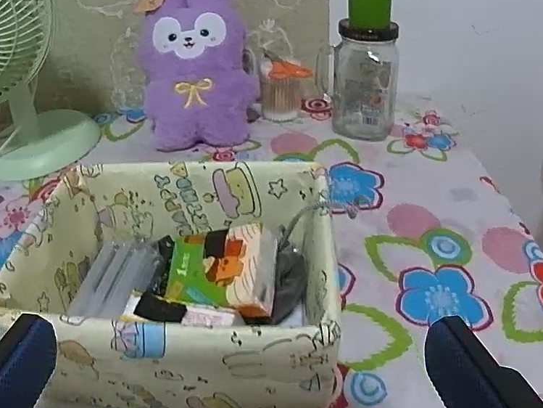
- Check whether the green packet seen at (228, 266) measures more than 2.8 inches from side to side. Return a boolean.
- false
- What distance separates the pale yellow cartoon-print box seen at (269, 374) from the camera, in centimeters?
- 21.2 centimeters
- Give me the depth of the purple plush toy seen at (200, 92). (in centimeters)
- 51.2 centimeters
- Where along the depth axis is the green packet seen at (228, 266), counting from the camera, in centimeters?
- 26.5 centimeters
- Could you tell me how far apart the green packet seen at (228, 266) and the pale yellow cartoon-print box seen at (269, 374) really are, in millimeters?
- 74 millimeters
